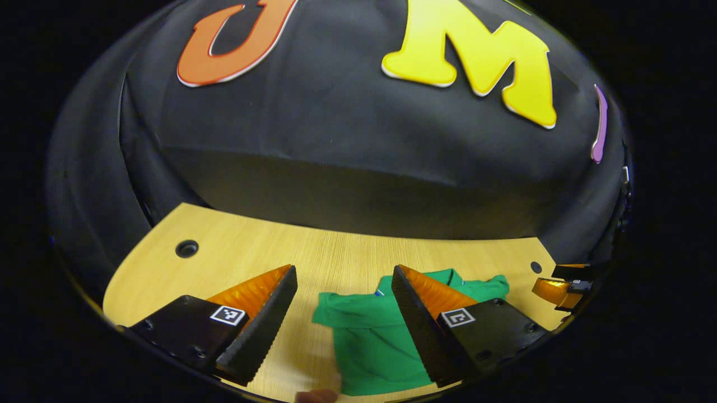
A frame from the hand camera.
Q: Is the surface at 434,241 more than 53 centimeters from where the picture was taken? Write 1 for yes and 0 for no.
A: 0
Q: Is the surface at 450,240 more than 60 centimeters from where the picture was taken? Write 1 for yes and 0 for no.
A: 0
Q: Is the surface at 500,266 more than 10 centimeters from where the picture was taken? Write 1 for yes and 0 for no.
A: 1
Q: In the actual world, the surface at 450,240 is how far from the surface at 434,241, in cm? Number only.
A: 5.0
